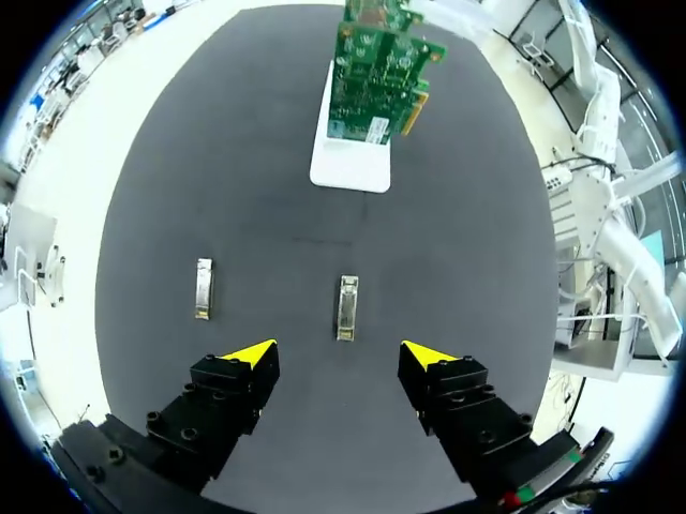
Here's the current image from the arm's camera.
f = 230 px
Let me know the depth of pixel [535, 262].
[A] 0.11 m
[B] 0.23 m
[C] 0.05 m
Answer: B
How far is pixel [452, 315] from where the picture was taken?
[A] 0.21 m
[B] 0.10 m
Answer: A
What is the distance between the camera and pixel [392, 446]?
[A] 0.18 m
[B] 0.31 m
Answer: A
depth check: pixel [279, 321] beyond pixel [414, 141]?
[A] Yes
[B] No
Answer: B
How far from the camera would you say pixel [221, 123] is?
[A] 0.21 m
[B] 0.13 m
Answer: A
Please report the distance between the lens and pixel [502, 396].
[A] 0.20 m
[B] 0.13 m
Answer: A
